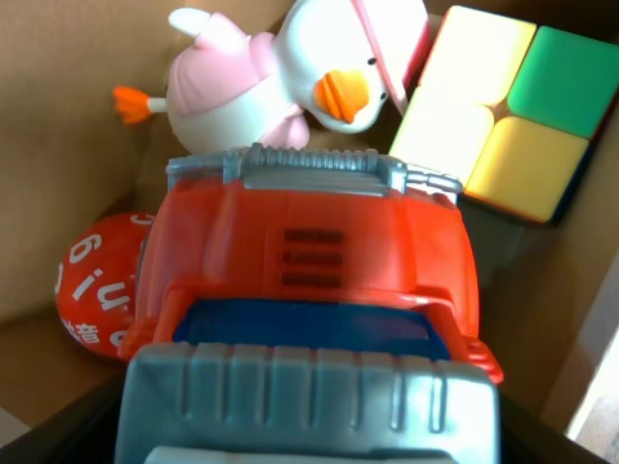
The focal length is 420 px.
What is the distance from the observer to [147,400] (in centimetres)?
6.0

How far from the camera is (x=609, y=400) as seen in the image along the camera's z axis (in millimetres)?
161

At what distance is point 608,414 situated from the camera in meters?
0.161

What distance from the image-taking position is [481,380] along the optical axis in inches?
2.48

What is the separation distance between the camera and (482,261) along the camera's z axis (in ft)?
0.565

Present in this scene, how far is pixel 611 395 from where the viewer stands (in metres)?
0.161

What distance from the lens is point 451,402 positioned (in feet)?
0.203

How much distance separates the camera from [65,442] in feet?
0.193

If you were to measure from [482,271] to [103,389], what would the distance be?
0.480 feet

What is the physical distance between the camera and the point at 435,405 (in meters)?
0.062

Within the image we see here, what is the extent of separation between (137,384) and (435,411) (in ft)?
0.144

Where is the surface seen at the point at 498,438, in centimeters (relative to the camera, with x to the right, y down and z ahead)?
(2.8, 3.1, 6.3)

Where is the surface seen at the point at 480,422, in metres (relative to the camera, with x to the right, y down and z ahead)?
(0.025, 0.028, 0.062)

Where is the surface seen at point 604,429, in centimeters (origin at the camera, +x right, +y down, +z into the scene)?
(11.1, 7.5, 16.2)
